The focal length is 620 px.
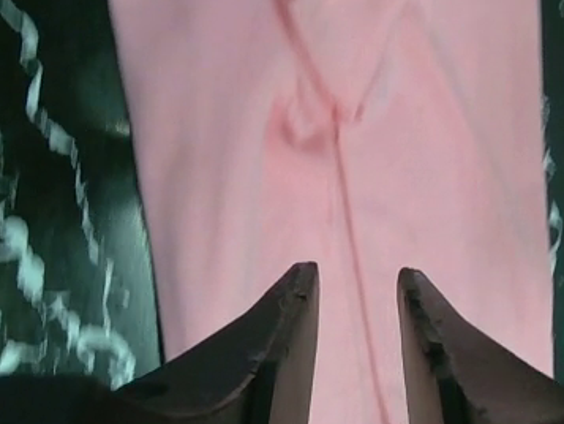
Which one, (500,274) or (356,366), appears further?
(500,274)

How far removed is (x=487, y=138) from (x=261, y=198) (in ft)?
0.417

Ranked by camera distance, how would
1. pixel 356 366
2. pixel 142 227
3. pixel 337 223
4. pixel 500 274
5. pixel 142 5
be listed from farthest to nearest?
1. pixel 500 274
2. pixel 356 366
3. pixel 337 223
4. pixel 142 227
5. pixel 142 5

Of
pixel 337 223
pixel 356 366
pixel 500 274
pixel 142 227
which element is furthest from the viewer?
pixel 500 274

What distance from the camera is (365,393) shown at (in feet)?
1.014

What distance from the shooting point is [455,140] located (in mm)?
300

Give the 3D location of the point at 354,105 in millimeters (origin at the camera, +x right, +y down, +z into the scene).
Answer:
(33, -47, 272)

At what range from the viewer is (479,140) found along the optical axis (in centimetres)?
30.6

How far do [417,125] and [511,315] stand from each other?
13.2 centimetres

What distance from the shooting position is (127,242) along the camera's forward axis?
25.4cm

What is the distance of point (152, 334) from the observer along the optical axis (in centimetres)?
26.6

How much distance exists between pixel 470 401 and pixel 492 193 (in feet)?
0.877

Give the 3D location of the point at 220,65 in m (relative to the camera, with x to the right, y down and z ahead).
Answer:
(-0.023, -0.057, 0.245)

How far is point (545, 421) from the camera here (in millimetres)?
40

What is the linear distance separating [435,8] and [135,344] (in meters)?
0.199

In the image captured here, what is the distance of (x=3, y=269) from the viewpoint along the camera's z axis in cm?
23.9

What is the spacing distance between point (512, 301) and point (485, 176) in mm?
79

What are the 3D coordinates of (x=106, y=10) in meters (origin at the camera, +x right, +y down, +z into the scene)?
(-0.063, -0.074, 0.233)

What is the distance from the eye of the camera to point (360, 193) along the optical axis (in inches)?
11.15

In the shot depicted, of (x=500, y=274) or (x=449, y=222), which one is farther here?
(x=500, y=274)

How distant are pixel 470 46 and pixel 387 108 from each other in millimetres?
57

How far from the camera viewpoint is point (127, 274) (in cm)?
25.6
